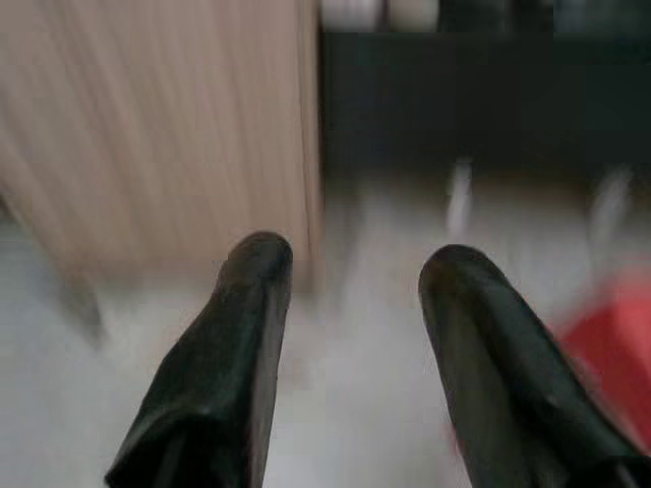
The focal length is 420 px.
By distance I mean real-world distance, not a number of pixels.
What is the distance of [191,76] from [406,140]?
0.450m

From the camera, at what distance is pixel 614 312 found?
42.5 centimetres

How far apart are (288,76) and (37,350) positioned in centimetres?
80.4

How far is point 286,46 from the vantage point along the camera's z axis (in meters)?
0.572

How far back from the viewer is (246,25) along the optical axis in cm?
55.5

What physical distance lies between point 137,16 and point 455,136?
0.611 metres

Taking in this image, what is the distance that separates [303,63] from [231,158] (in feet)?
0.659

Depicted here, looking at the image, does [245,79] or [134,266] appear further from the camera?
[134,266]

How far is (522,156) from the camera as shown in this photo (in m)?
0.888

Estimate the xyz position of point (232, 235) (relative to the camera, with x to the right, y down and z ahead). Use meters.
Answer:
(-0.181, -0.019, 0.817)

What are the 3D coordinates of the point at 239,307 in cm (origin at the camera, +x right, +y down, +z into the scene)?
(-1.4, 1.0, 6.8)

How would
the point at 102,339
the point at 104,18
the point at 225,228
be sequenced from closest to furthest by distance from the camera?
1. the point at 104,18
2. the point at 225,228
3. the point at 102,339

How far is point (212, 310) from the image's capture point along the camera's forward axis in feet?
0.226

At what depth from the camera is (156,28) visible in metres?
0.561

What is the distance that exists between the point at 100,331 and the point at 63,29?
0.634 m

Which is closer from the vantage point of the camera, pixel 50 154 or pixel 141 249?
pixel 50 154

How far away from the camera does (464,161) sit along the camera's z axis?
0.896 metres

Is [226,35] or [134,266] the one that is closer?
[226,35]

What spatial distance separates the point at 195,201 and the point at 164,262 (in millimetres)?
189

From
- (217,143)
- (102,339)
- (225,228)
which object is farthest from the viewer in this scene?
(102,339)

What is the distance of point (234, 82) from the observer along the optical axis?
609 mm

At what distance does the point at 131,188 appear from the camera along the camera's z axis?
29.45 inches

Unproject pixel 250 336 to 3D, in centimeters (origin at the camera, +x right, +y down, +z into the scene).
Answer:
(-1.1, 1.4, 6.4)
